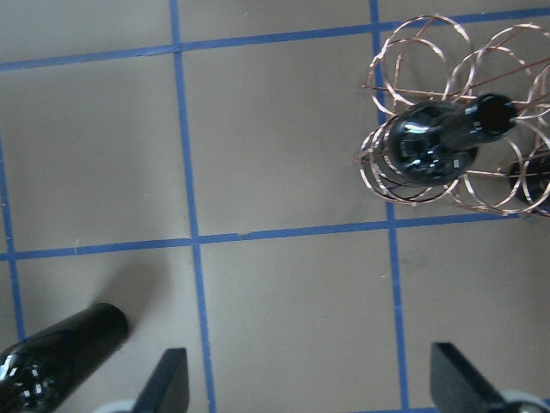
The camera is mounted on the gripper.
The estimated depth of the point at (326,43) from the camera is 478 mm.
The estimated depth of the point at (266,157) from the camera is 488 mm.
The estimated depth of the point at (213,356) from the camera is 504 mm.
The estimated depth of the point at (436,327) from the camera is 490 mm.
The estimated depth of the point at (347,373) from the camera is 498 mm.
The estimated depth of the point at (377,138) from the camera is 376 mm.
